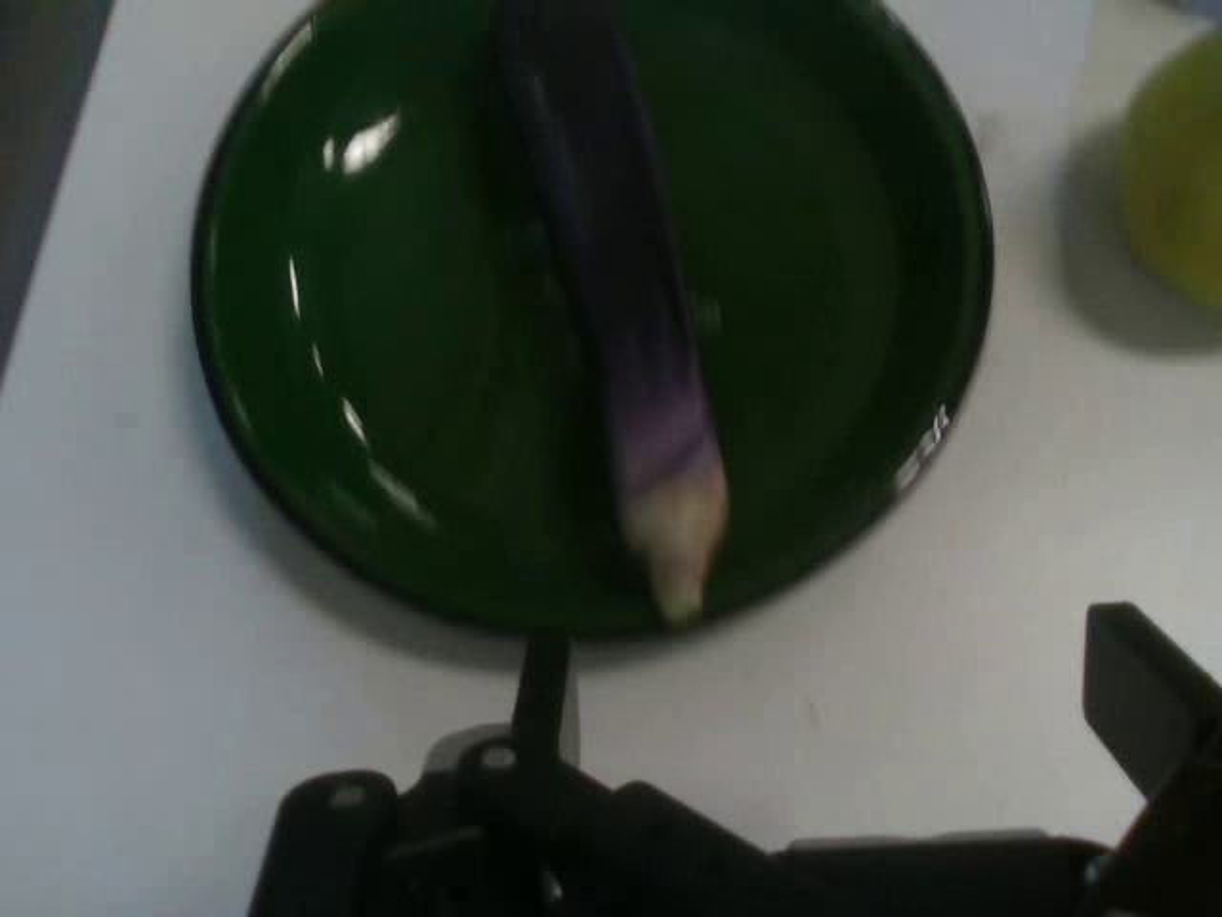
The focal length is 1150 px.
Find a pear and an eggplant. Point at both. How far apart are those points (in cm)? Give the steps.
Pear: pixel (1175, 170), depth ≈ 30.9 cm
Eggplant: pixel (621, 325), depth ≈ 30.7 cm
Difference in the image plane ≈ 15.2 cm
Depth difference = 30.9 - 30.7 = 0.2 cm
Straight-line distance = √(difference in the image plane² + depth difference²) = √(15.2² + 0.2²) = 15.2 cm
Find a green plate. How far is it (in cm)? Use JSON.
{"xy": [363, 384], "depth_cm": 33.5}
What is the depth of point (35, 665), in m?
0.317
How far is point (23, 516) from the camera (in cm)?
33.0
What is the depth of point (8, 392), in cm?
34.2
